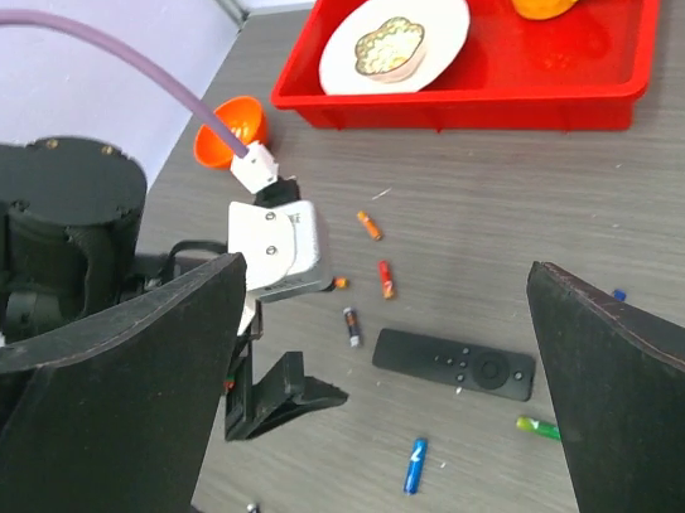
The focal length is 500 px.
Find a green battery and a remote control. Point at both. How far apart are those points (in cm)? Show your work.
Green battery: at (548, 430), depth ≈ 38.6 cm
Remote control: at (472, 367), depth ≈ 43.0 cm
Offset in the image plane ≈ 6.4 cm
Depth offset = 43.0 - 38.6 = 4.4 cm
Distance = √(offset in the image plane² + depth offset²) = √(6.4² + 4.4²) = 7.8 cm
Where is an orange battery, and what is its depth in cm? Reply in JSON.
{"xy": [387, 289], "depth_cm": 50.4}
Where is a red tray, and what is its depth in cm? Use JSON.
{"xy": [567, 72], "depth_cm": 54.2}
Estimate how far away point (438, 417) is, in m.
0.434
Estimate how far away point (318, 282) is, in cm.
24.3
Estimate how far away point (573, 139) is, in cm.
50.5
